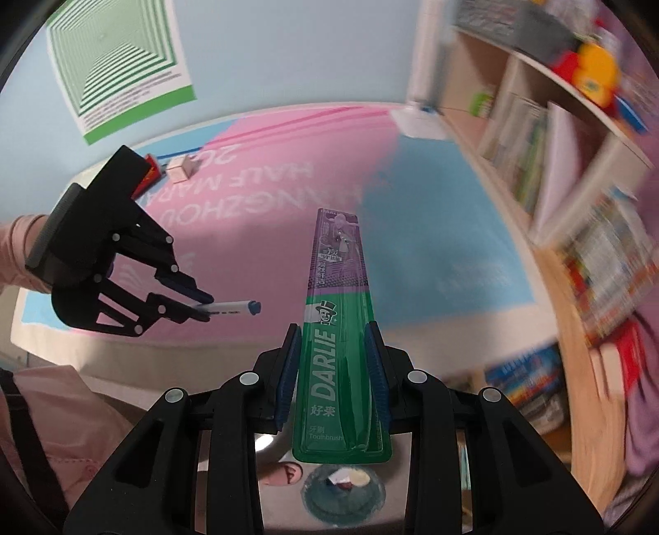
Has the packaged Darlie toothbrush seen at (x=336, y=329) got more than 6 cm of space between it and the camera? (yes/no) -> Yes.
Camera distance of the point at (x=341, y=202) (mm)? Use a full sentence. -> Relative to the camera, the point at (x=341, y=202) sits at a depth of 388 mm.
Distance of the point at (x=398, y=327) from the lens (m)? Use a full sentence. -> The distance between the lens and the point at (x=398, y=327) is 0.292 m.
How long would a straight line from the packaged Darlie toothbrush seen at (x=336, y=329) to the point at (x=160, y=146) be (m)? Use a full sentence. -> The point at (x=160, y=146) lies at a distance from the packaged Darlie toothbrush seen at (x=336, y=329) of about 0.729 m.
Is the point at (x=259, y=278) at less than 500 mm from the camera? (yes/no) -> Yes.
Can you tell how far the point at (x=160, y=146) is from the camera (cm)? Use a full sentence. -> Along the camera's viewing axis, the point at (x=160, y=146) is 52.3 cm out.
